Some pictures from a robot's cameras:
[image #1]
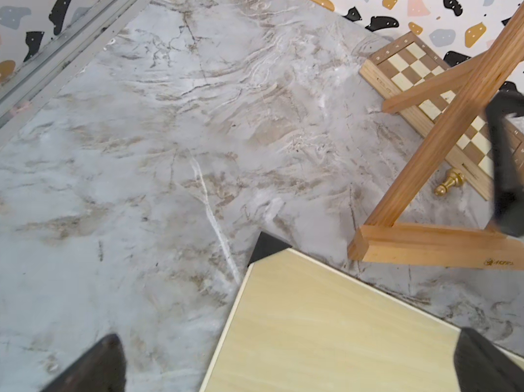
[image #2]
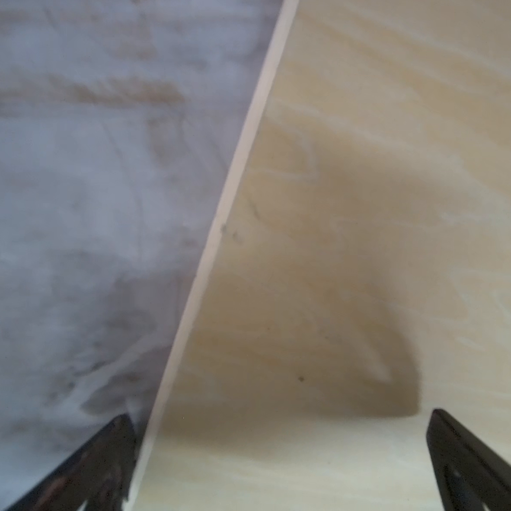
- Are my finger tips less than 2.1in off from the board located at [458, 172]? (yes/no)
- no
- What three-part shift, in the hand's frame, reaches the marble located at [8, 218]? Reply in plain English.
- 2.8in left, 2.5in up and 0.4in forward, relative to the hand.
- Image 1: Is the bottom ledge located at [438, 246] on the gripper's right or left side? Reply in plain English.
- The answer is right.
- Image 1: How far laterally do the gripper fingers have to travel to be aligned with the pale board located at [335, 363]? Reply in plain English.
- 1.5in right to line up with the pale board located at [335, 363].
